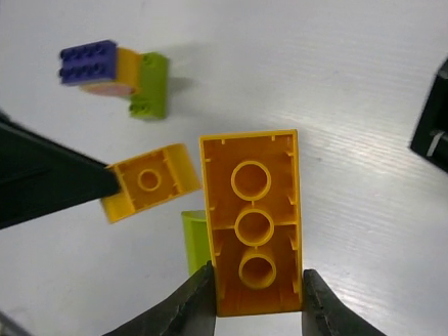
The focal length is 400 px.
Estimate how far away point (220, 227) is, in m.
0.135
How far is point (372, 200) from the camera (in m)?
0.311
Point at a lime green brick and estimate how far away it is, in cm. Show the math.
Pixel: (148, 103)
Opposite edges: (148, 119), (150, 53)
Apparent size = sqrt((150 - 148)^2 + (119 - 53)^2) = 66 px
Real size: about 6.4 cm
Depth = focal length * real size / apparent size = 400 * 6.4 / 66 = 38.8 cm
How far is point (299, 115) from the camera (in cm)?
34.0
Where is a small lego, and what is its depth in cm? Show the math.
Pixel: (249, 168)
Opposite edges: (248, 134), (260, 314)
Apparent size = sqrt((260 - 248)^2 + (314 - 134)^2) = 180 px
Real size: about 6.2 cm
Depth = focal length * real size / apparent size = 400 * 6.2 / 180 = 13.8 cm
